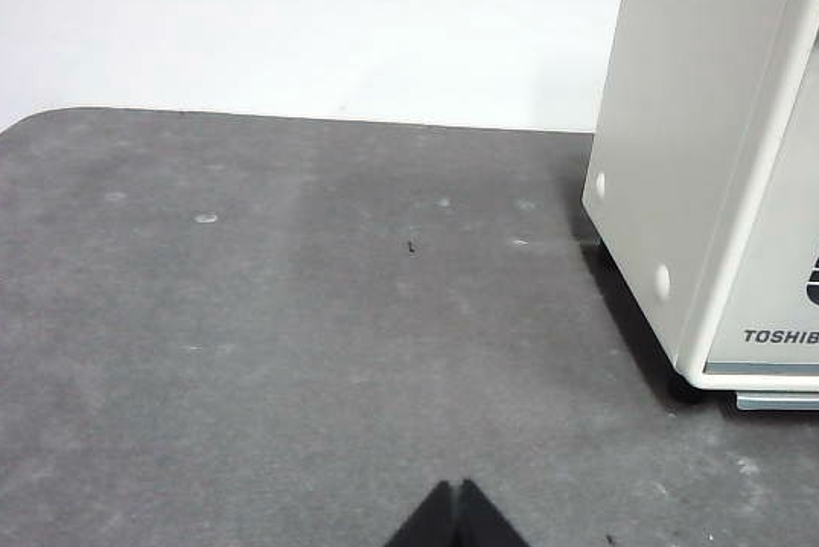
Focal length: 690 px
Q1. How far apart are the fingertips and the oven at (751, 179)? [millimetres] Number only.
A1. 197

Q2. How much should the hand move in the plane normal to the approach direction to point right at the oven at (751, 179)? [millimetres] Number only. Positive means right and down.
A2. (109, -34)

